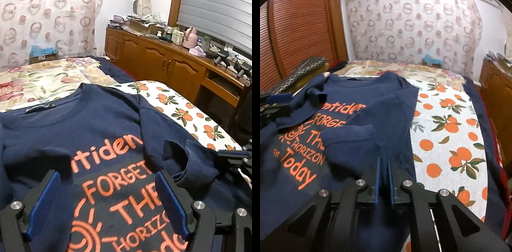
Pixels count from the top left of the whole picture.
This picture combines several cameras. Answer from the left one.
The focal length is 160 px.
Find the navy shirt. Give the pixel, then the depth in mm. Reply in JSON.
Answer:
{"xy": [46, 140], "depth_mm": 213}

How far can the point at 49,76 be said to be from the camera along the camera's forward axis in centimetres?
98.0

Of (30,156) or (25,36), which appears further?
(25,36)

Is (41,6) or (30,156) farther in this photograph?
(41,6)

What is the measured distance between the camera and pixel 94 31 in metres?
1.805

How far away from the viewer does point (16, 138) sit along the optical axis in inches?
7.92

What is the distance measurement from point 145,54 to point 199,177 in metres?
1.602

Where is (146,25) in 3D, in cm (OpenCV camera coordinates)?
(23.6, -103.5, 142.7)

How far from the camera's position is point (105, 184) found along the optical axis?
17.7 centimetres

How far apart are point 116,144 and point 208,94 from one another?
1395mm

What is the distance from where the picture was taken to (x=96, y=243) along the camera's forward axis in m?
0.126

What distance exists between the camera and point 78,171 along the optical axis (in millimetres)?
184

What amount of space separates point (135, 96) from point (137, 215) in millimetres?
236

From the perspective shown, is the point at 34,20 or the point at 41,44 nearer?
the point at 34,20

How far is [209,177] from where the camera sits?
18.3 cm

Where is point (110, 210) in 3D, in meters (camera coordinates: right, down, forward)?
(-0.014, 0.092, 0.157)

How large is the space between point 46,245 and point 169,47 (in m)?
1.519

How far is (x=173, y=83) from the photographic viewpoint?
1389 millimetres
